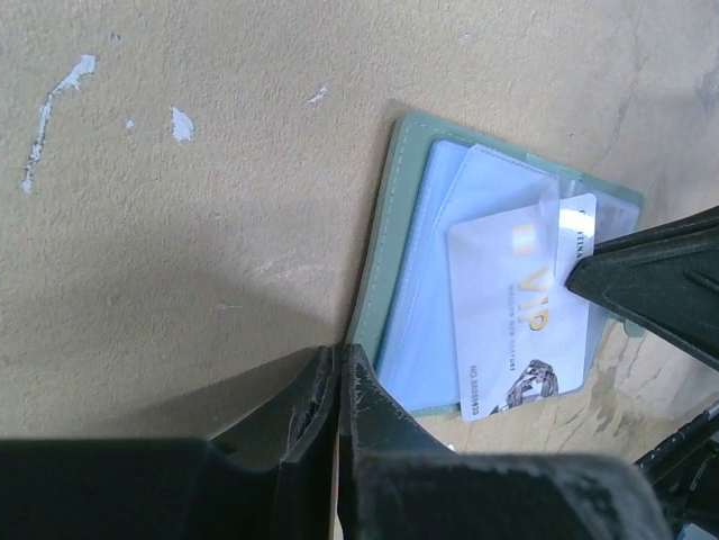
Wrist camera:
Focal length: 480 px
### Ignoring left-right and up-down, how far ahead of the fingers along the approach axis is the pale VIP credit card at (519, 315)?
Around 0.029 metres to go.

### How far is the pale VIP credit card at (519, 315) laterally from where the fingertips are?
About 0.065 metres to the right, I think.

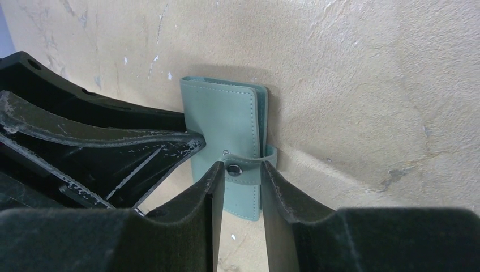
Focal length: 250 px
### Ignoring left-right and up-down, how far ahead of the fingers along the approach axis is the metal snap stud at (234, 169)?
Around 0.005 metres to go.

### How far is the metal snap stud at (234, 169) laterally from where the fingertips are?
About 0.005 metres to the left, I think.

